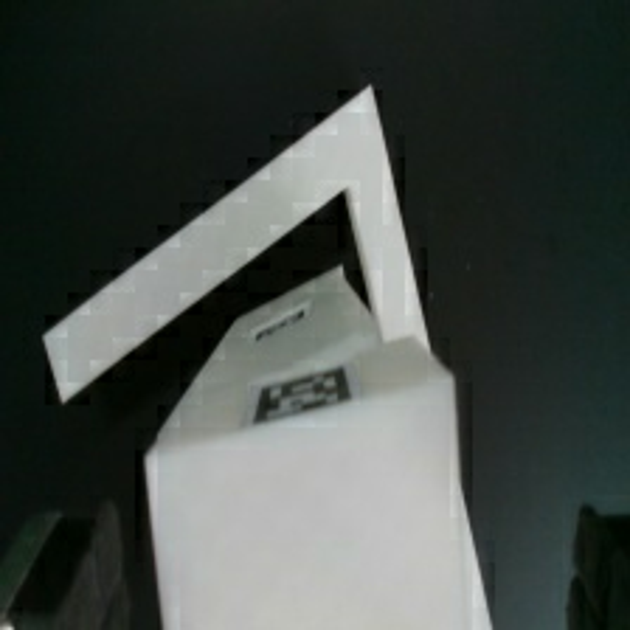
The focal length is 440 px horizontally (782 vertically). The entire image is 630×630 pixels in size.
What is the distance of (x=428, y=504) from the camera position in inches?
3.10

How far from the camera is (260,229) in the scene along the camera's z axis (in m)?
0.215

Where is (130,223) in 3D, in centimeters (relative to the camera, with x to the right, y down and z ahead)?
(-10.1, -2.6, 23.9)

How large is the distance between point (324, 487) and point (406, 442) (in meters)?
0.015

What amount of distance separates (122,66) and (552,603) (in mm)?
293

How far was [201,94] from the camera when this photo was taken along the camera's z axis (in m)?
0.236

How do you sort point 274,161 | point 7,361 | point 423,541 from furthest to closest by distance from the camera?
point 7,361 > point 274,161 > point 423,541

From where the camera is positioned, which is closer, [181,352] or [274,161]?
[274,161]

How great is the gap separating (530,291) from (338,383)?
0.190m

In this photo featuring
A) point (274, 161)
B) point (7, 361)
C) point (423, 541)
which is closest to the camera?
point (423, 541)

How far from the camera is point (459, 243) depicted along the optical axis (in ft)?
0.802

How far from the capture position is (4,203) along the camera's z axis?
0.776ft

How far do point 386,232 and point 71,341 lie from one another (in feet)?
0.507

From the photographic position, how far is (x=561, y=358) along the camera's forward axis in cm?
25.0

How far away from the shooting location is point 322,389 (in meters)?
0.094

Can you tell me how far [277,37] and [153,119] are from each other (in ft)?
0.229

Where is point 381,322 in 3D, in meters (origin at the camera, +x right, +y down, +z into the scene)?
(0.030, 0.003, 0.216)

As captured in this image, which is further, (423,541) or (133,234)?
(133,234)

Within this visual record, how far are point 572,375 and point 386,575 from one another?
21.6 centimetres

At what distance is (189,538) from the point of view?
8.0cm

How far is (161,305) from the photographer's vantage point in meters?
0.216

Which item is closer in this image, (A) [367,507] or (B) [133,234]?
(A) [367,507]

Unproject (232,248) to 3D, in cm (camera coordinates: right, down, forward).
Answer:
(-4.2, -1.7, 21.5)
